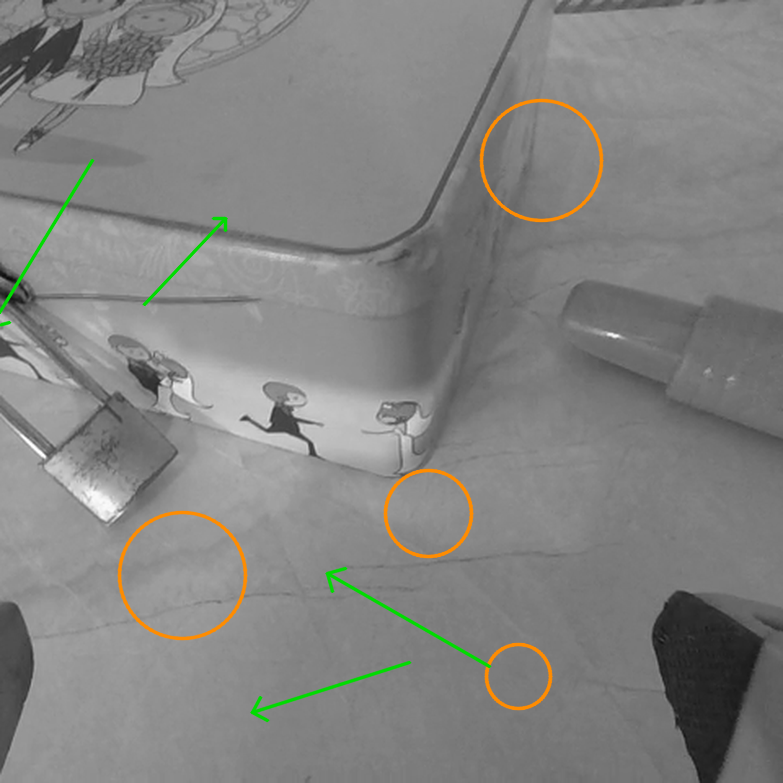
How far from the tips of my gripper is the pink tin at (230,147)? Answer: About 11.2 cm from the pink tin at (230,147).
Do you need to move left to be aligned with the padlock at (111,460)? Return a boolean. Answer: True
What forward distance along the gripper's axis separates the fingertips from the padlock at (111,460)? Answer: I'd say 8.8 cm.
